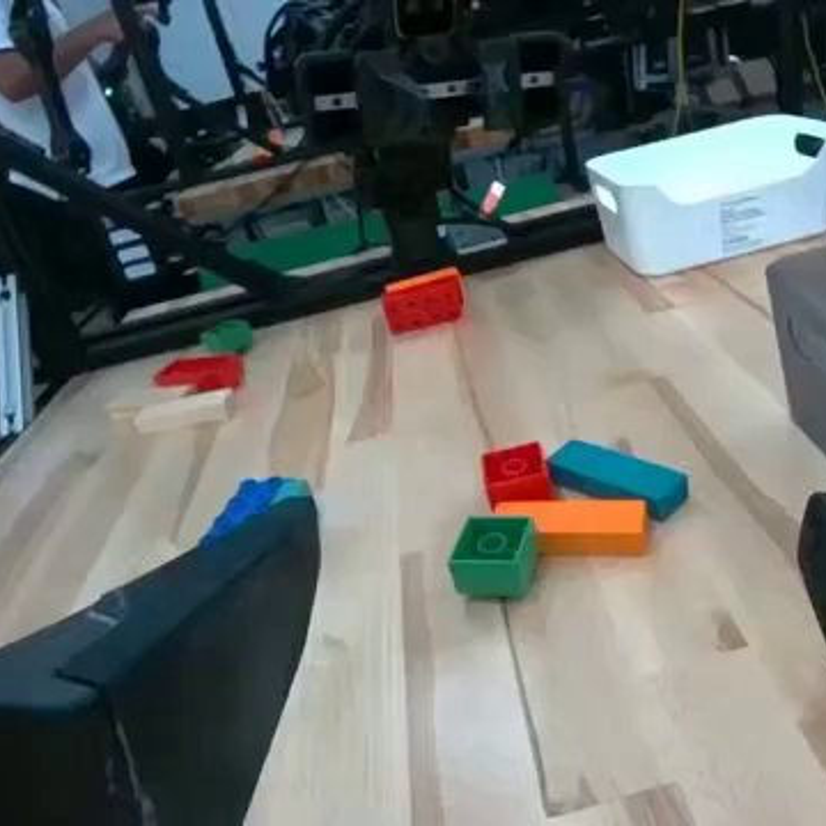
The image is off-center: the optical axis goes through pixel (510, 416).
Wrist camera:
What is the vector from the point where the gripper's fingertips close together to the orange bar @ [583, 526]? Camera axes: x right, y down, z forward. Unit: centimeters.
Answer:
(2.4, 3.4, 22.9)
